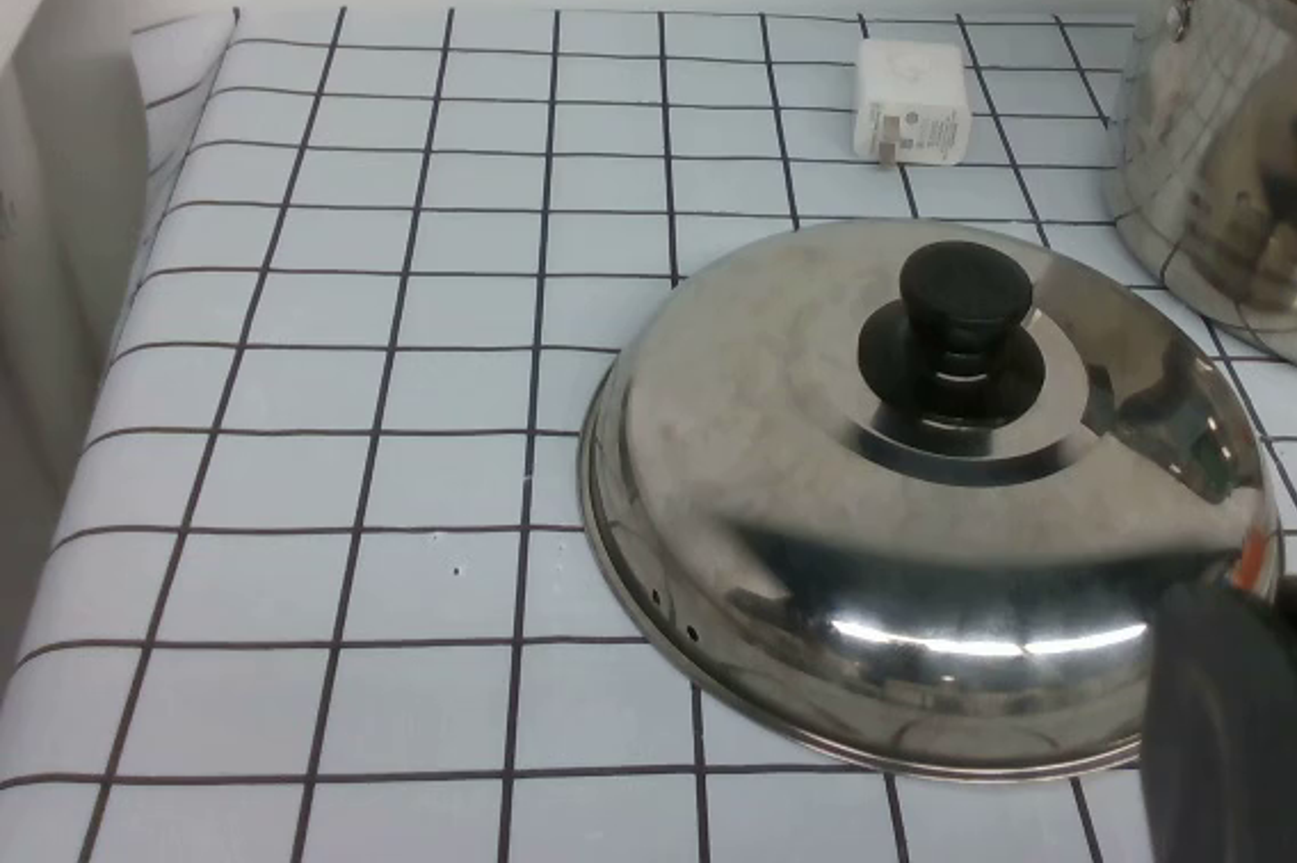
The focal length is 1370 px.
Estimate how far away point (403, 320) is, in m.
0.47
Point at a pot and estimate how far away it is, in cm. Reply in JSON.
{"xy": [1286, 183], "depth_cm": 45.4}
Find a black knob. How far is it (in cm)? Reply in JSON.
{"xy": [967, 293], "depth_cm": 37.4}
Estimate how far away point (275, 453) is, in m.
0.42
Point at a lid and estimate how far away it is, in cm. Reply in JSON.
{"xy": [905, 469], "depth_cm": 36.3}
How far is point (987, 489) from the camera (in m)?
0.36
